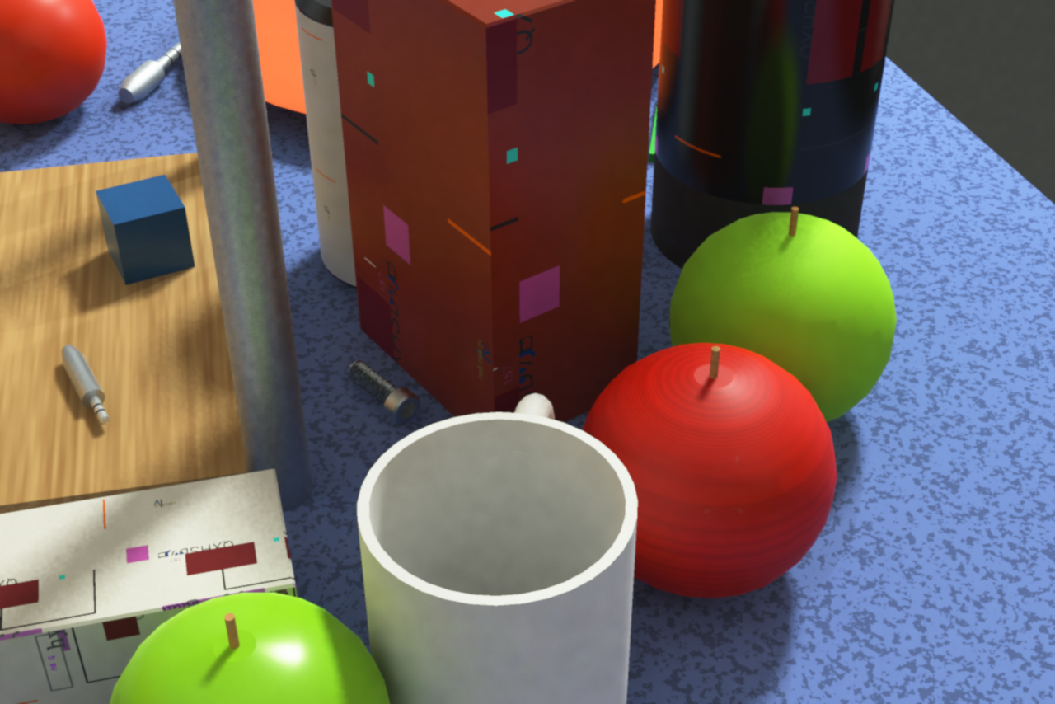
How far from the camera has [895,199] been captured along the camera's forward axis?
657 mm

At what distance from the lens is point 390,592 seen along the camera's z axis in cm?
37.0

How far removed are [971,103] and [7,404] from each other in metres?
1.75

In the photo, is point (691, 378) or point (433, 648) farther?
point (691, 378)

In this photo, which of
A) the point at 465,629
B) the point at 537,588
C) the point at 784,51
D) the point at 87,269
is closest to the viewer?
the point at 465,629

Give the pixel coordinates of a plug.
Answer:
(147, 77)

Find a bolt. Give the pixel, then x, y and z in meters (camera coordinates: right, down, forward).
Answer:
(386, 393), at (-0.051, 0.015, 0.535)

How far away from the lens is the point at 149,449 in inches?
20.04

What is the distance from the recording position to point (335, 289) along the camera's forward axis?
1.980 feet

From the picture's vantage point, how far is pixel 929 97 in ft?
2.41

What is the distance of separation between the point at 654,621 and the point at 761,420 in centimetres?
7.6

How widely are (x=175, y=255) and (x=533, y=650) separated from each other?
287mm

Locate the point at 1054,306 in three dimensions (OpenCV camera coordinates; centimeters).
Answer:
(21.0, -1.8, 59.3)

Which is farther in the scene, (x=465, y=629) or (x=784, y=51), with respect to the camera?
(x=784, y=51)

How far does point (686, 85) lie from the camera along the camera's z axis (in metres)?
0.57

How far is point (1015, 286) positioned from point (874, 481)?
0.14m

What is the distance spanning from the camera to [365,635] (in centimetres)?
45.6

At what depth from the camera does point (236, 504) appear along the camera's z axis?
44.4 cm

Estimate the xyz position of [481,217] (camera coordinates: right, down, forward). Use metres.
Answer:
(-0.014, -0.042, 0.466)
